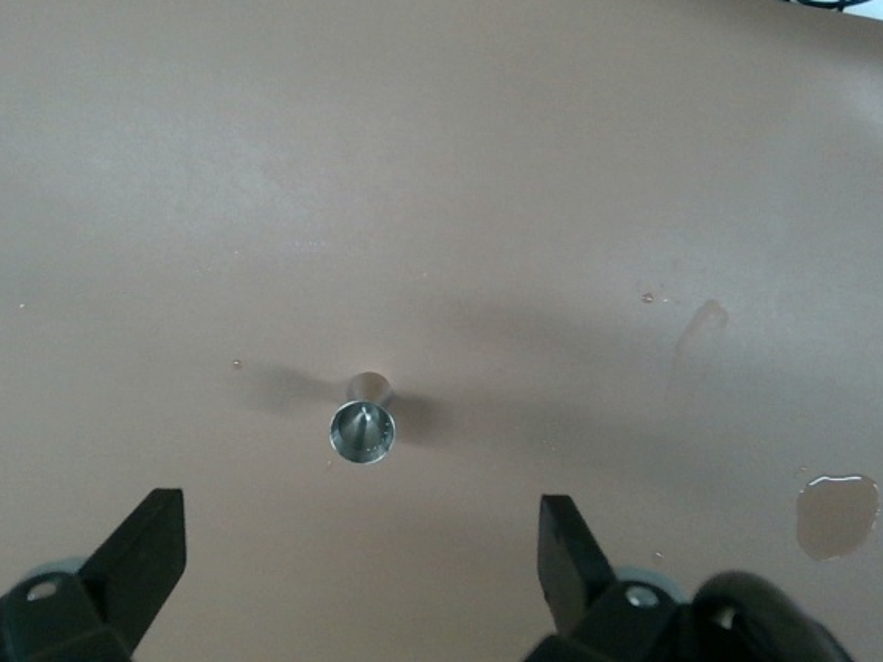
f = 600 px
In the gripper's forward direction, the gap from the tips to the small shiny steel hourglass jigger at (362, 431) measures 28 cm.
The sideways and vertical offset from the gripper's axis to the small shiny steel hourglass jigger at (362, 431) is 2 cm to the left and 6 cm down.
